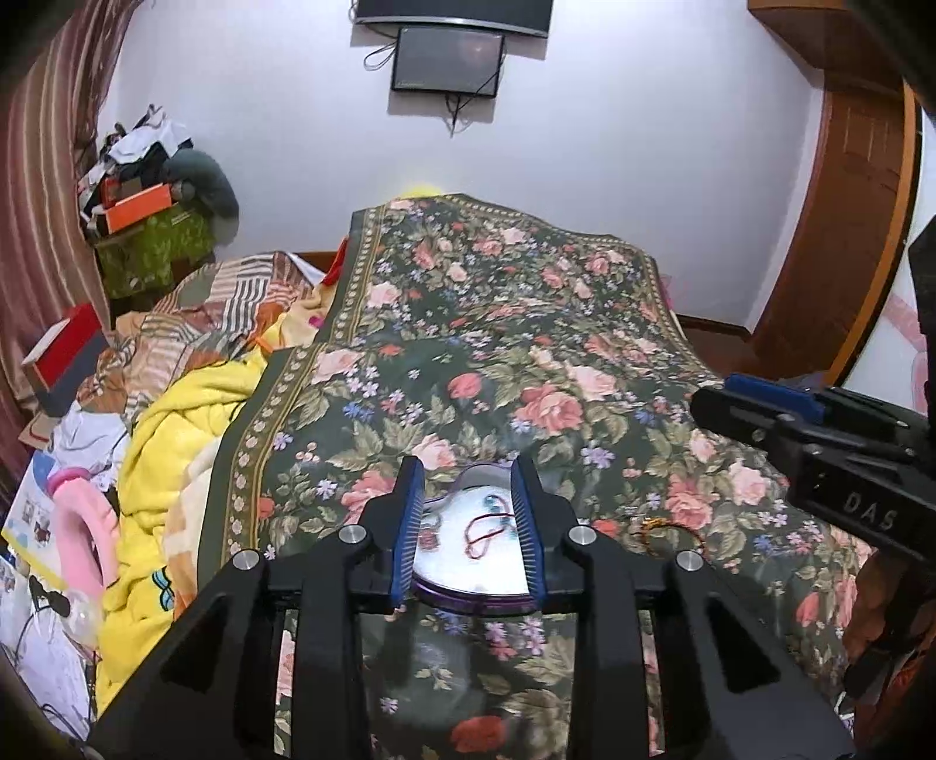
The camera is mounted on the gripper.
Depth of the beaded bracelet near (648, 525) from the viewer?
250 mm

